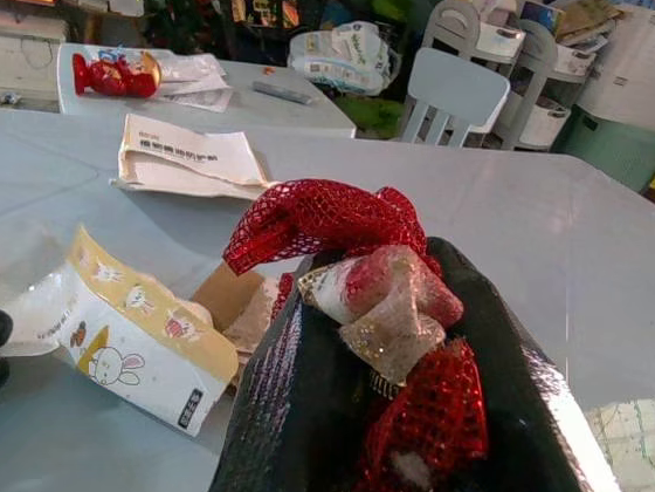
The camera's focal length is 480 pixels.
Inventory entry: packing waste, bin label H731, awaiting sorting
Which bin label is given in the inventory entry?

The bin label is H731.

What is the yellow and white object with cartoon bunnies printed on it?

It looks like a torn piece of paper or card packaging.

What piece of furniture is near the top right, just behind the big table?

A small, pale chair

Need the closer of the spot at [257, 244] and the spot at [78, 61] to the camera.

The spot at [257, 244].

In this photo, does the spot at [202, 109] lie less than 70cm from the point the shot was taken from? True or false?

False.

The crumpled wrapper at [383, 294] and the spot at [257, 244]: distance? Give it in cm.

Roughly 2.4cm.

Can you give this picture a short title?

Scraps on a Table

